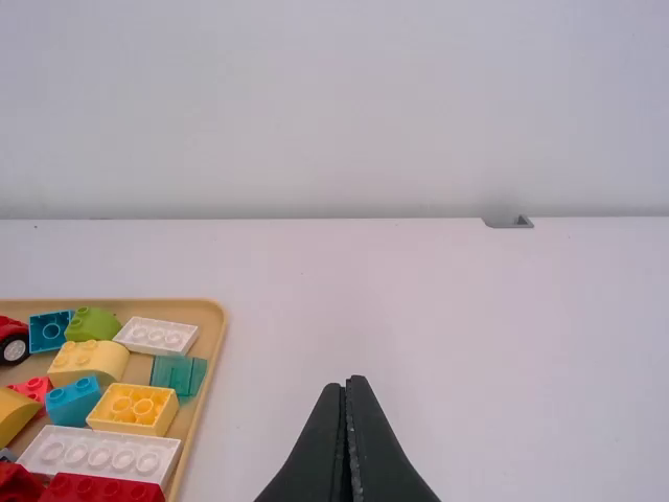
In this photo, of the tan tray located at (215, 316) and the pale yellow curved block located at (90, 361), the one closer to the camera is the pale yellow curved block.
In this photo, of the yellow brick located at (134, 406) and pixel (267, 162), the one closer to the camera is the yellow brick located at (134, 406).
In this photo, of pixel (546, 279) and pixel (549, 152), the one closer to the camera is pixel (546, 279).
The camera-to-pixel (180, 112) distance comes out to 20.0 inches.
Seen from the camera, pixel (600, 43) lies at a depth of 19.1 inches.
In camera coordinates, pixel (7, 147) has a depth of 20.5 inches.
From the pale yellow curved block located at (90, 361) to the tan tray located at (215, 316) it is 4.3 inches.
